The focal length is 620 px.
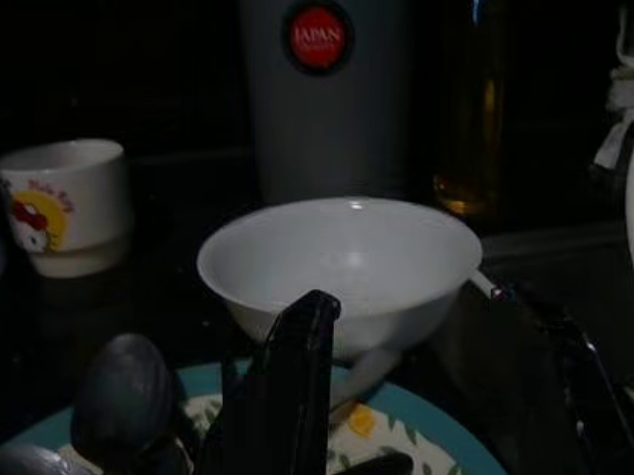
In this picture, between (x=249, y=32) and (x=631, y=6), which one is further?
(x=631, y=6)

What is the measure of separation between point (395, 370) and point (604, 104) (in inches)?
16.39

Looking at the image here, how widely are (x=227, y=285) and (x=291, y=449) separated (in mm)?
287

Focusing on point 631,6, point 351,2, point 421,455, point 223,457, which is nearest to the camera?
point 223,457

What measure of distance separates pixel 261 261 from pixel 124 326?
0.298 ft

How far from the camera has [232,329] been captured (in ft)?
1.232

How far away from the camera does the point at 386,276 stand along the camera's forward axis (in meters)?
0.395

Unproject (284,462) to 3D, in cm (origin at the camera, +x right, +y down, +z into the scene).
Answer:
(-0.4, 2.5, 7.0)

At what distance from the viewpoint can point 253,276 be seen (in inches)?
15.13

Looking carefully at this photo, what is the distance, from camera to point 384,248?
0.405 metres

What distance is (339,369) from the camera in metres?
0.301

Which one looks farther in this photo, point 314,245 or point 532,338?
point 314,245

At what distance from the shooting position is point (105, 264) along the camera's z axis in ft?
1.508

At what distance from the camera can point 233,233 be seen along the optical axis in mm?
391

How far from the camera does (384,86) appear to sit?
0.414m

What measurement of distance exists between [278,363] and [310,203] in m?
0.338

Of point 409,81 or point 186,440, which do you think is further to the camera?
point 409,81

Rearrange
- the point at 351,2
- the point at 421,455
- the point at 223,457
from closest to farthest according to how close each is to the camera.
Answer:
the point at 223,457, the point at 421,455, the point at 351,2

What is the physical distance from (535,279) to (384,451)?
297 millimetres

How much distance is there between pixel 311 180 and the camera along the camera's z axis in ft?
1.426

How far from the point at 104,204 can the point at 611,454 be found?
41.5 cm

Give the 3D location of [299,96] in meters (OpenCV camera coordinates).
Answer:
(-0.011, -0.092, 0.405)

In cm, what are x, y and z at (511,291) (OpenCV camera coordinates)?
(3.3, 0.9, 10.2)
